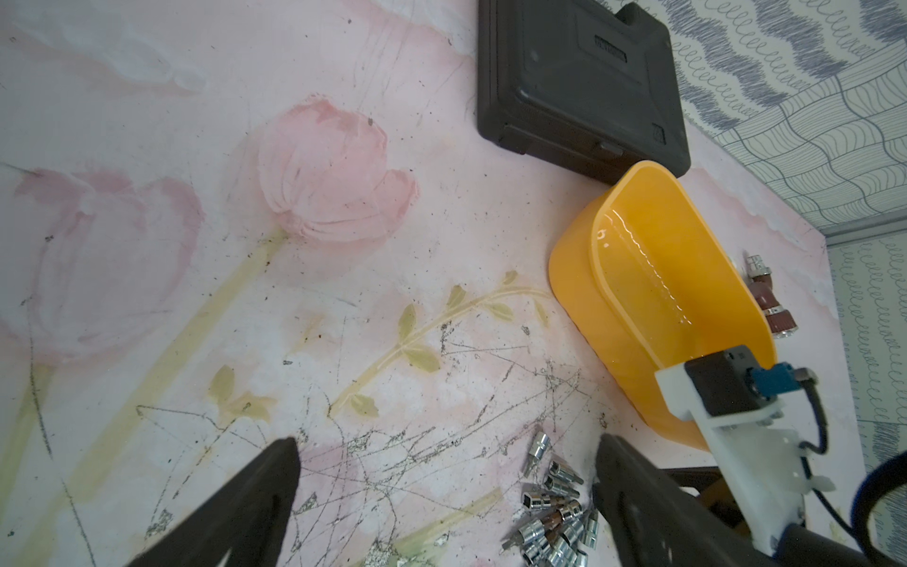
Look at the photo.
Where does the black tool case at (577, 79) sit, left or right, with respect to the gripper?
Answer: Right
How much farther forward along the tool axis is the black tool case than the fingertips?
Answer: 25.5 cm
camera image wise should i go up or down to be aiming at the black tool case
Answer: Up
